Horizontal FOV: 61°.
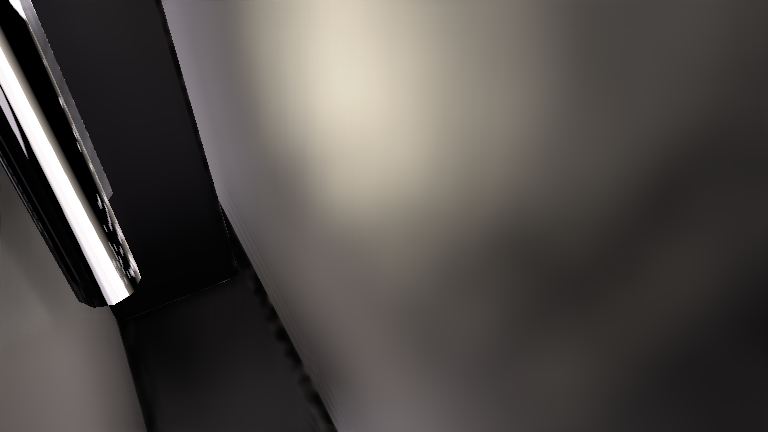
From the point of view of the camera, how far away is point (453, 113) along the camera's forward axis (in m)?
0.228

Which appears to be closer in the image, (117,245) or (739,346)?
(739,346)

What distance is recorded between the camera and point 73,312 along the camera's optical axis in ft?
1.955

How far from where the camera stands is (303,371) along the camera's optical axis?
2.744 feet

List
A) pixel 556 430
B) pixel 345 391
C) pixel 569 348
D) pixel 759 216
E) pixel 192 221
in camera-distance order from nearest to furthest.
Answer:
pixel 759 216, pixel 569 348, pixel 556 430, pixel 345 391, pixel 192 221

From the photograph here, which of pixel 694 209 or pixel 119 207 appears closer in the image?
pixel 694 209

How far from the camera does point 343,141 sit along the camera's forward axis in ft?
1.161

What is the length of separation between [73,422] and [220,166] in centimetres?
50.3

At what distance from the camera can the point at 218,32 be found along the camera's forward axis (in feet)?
1.863

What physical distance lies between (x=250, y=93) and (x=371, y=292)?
0.219 m

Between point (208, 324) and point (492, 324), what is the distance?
718mm

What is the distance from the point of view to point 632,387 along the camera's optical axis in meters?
0.188

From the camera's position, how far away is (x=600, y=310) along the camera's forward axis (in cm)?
18.9

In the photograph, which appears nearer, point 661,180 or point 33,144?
point 661,180

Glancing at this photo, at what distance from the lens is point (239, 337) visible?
89.1 centimetres

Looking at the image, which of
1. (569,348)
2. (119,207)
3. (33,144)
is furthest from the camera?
(119,207)

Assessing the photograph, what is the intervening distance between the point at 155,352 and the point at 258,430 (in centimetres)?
19.5

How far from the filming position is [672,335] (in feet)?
0.539

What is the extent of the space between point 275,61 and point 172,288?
580 millimetres

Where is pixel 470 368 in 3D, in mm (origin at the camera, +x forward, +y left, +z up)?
(301, -40, -70)

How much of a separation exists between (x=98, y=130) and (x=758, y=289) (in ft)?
2.364

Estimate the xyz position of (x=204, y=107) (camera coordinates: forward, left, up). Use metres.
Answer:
(0.829, 0.228, 0.138)

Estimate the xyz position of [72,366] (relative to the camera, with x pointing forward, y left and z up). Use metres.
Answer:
(0.501, 0.240, -0.116)
